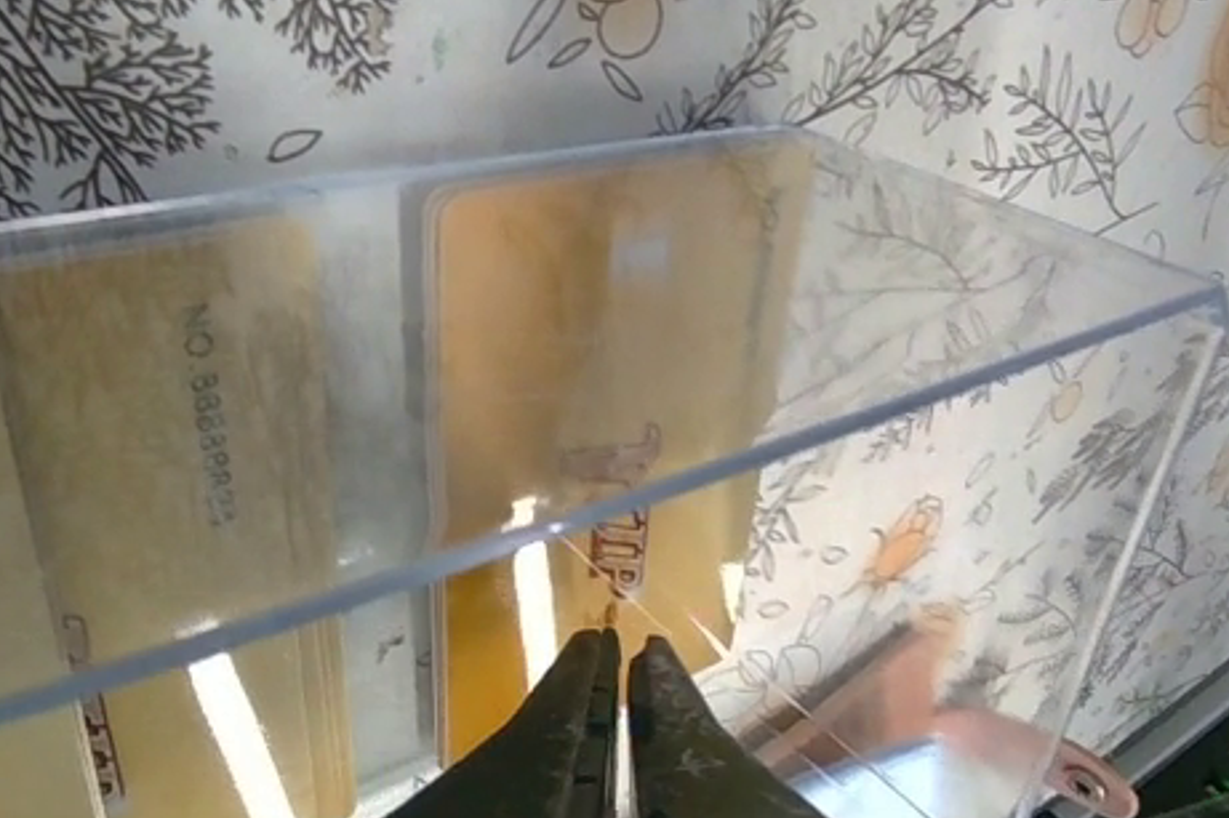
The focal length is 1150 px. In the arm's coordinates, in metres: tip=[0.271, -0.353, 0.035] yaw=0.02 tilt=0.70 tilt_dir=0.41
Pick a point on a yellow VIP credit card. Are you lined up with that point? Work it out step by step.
Yellow VIP credit card: at (153, 339)
Spot straight below the gripper: (540, 587)
Error right in the picture ~ -0.042 m
Error up in the picture ~ 0.051 m
Picture right, in the arm's axes = (cos(yaw), sin(yaw)) = (cos(0.02), sin(0.02)) = (1.000, 0.020)
Picture up, in the arm's axes = (-sin(yaw), cos(yaw)) = (-0.020, 1.000)
Move = error right * picture right + error up * picture up = -0.042 * (1.000, 0.020) + 0.051 * (-0.020, 1.000) = (-0.043, 0.050) m
Target = tip + move = (0.271, -0.353) + (-0.043, 0.050) = (0.228, -0.303) m
Distance to move = sqrt((-0.043)**2 + 0.050**2) = 0.066 m
Lined up (within 0.02 m)? 0.066 >= 0.02, so no
